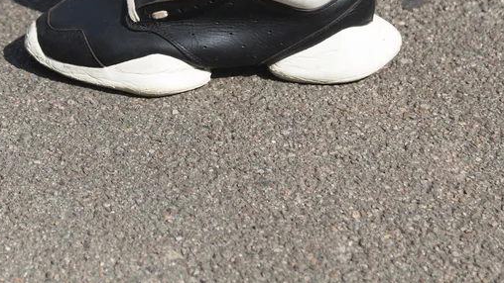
the black leather shoe upper near (197,27) distance from lens: 114.9 cm
the chunky white rubber sole near (299,66) size along longest axis: 28.9 cm
the shoe toe cap near (63,42) camera depth: 116.4 cm
